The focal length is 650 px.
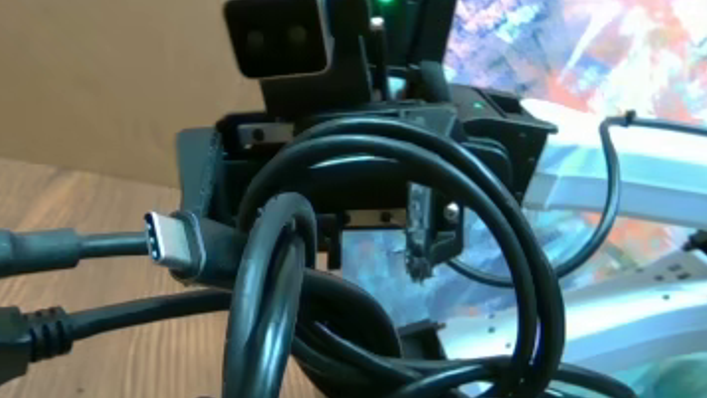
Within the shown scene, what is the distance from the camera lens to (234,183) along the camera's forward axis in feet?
0.952

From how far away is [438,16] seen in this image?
35.7 cm

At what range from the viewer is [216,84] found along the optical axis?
0.905 metres

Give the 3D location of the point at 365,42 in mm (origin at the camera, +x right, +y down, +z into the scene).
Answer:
(4, -66, 278)

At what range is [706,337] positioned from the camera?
1.582 ft

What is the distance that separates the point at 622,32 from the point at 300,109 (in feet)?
2.782

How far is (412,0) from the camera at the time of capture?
1.140ft

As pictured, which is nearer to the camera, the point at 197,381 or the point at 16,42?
the point at 197,381

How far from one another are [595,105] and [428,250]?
897 millimetres

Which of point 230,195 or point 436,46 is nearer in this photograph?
point 230,195

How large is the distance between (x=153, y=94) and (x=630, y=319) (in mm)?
677

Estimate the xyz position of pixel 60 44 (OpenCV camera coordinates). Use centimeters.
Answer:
(-40.6, -21.6, 84.4)

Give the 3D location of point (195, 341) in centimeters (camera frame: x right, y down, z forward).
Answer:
(-17.1, 15.3, 67.4)

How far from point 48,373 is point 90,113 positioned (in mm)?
448

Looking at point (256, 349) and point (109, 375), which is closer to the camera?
point (256, 349)

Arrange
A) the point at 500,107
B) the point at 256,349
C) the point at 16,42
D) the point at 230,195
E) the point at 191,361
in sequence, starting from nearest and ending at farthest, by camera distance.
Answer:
1. the point at 256,349
2. the point at 230,195
3. the point at 500,107
4. the point at 191,361
5. the point at 16,42

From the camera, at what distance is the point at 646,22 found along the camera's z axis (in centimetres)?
101.2

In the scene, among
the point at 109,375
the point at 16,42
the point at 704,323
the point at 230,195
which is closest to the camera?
the point at 230,195

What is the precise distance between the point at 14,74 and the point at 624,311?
0.804 metres

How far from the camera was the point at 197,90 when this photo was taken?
0.905m

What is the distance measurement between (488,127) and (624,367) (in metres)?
0.231

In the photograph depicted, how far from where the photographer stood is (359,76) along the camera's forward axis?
0.938ft

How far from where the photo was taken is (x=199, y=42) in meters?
0.875
